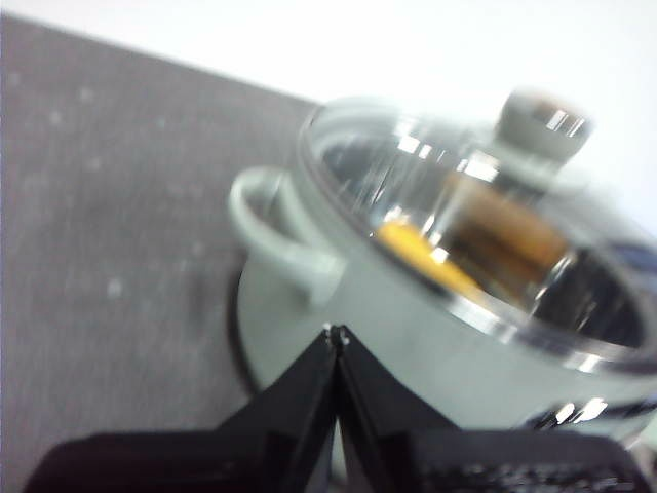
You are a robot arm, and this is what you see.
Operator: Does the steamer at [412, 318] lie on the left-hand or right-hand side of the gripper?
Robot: right
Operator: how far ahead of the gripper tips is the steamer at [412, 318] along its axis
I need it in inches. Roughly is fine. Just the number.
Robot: 2
